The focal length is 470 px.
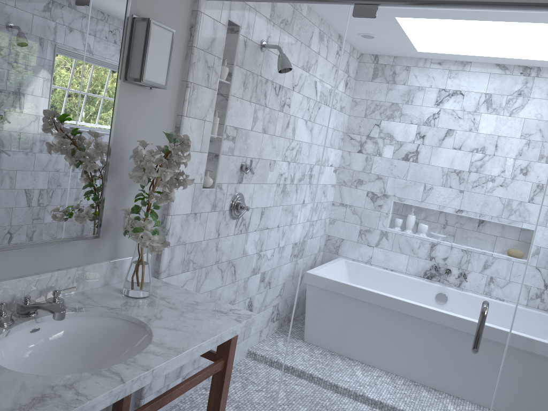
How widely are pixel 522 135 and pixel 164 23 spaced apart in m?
5.24

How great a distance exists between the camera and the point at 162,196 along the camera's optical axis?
6.23 feet

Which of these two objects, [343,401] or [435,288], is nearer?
[343,401]

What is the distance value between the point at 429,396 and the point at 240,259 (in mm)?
2248

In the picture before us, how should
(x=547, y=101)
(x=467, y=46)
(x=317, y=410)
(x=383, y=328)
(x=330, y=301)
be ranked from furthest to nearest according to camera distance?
(x=467, y=46), (x=547, y=101), (x=330, y=301), (x=383, y=328), (x=317, y=410)

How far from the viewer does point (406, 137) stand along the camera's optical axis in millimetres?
6319

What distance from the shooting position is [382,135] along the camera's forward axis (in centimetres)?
645

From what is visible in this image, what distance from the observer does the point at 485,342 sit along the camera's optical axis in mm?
4475

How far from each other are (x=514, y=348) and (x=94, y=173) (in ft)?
13.7

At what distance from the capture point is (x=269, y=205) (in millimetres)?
5449

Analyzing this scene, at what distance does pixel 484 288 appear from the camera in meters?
5.31

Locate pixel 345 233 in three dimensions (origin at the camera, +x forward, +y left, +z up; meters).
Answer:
(6.07, -0.92, -0.36)

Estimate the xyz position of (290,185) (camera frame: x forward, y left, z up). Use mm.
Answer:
(5715, -197, 242)

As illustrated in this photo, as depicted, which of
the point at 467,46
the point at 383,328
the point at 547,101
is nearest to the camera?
the point at 383,328

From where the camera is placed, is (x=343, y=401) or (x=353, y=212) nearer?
(x=343, y=401)

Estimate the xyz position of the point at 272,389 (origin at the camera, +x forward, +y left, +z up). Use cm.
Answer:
(442, 2, -172)

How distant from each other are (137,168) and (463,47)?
5.79 metres

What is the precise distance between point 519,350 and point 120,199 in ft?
13.2

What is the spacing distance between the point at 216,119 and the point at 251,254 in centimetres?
167

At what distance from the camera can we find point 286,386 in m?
4.44

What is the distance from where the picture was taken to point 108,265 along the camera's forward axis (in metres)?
2.05

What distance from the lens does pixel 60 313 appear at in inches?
61.5
